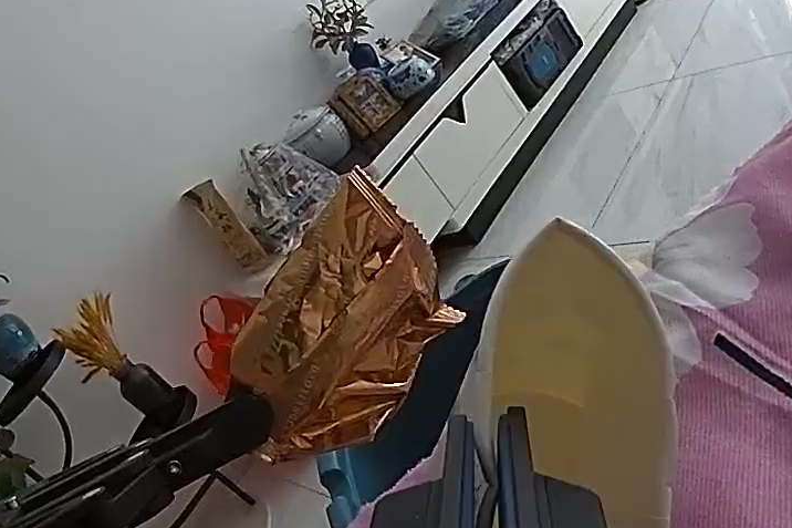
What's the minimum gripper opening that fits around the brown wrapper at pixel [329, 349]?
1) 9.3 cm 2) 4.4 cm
1
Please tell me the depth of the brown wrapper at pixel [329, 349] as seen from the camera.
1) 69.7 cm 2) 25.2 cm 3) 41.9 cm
2
